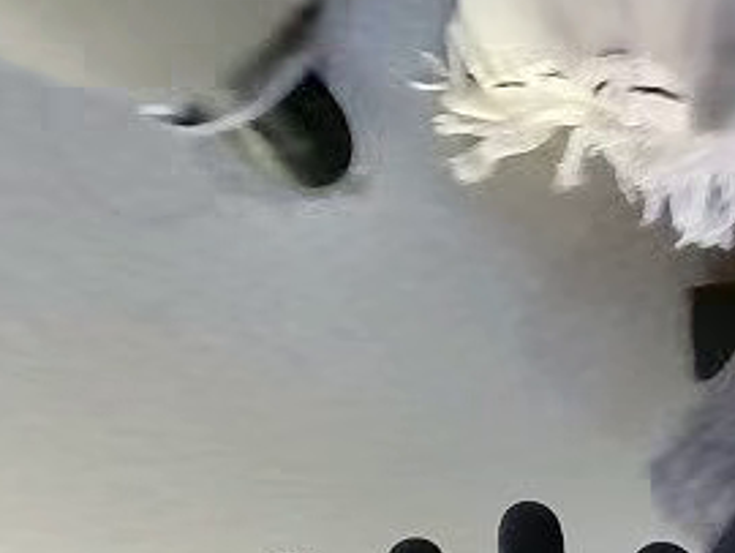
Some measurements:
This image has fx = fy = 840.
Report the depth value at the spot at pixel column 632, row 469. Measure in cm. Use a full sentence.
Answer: From where the picture was taken, the spot at pixel column 632, row 469 is about 62.6 cm away.
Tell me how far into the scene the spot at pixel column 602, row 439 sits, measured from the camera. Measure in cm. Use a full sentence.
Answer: The spot at pixel column 602, row 439 is at a depth of 62.1 cm.
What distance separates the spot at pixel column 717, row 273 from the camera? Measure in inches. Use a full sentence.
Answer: Looking through the camera, the spot at pixel column 717, row 273 is about 23.1 in away.
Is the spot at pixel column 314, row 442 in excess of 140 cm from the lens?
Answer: no
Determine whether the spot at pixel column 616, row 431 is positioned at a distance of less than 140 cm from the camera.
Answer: yes
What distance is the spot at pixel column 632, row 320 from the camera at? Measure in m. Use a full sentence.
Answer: Relative to the camera, the spot at pixel column 632, row 320 sits at a depth of 0.600 m.
